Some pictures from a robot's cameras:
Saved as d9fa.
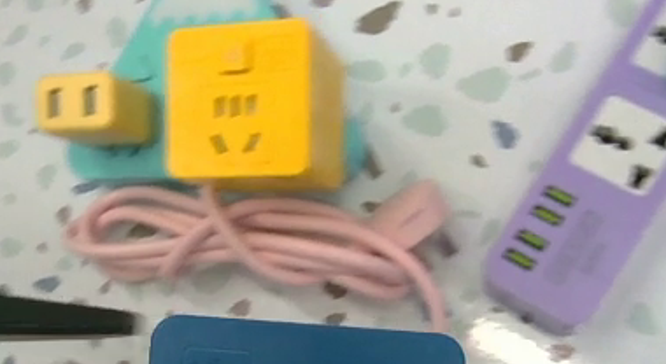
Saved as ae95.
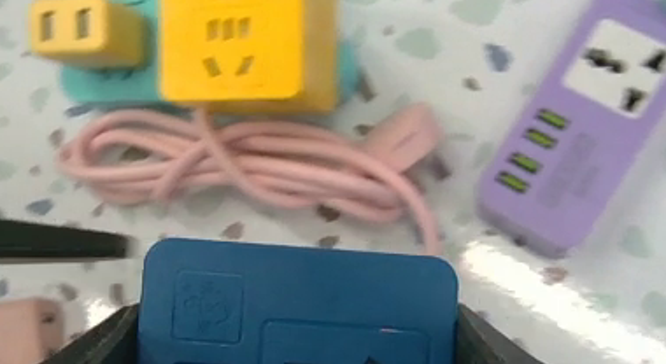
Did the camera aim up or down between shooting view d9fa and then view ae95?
down
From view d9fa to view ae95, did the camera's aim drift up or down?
down
